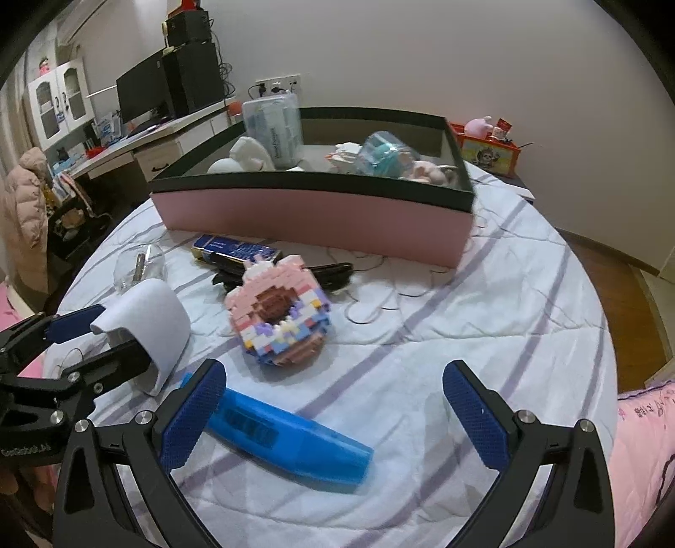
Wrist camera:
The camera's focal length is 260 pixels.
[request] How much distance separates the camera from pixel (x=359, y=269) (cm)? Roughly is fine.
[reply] The camera sees pixel (x=359, y=269) at a depth of 17 centimetres.
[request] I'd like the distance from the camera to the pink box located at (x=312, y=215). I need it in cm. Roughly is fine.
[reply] From the viewpoint of this photo, the pink box located at (x=312, y=215) is 17 centimetres away.
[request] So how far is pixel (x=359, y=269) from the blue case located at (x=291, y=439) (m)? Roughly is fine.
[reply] The vector from pixel (x=359, y=269) to the blue case located at (x=291, y=439) has a length of 0.11 metres.
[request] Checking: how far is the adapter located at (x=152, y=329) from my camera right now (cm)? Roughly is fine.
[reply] Relative to the camera, the adapter located at (x=152, y=329) sits at a depth of 11 centimetres.
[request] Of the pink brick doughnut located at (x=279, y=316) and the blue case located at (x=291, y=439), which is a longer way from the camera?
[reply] Of the pink brick doughnut located at (x=279, y=316) and the blue case located at (x=291, y=439), the one with the larger depth is the pink brick doughnut.
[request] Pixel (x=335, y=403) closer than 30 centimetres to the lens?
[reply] yes
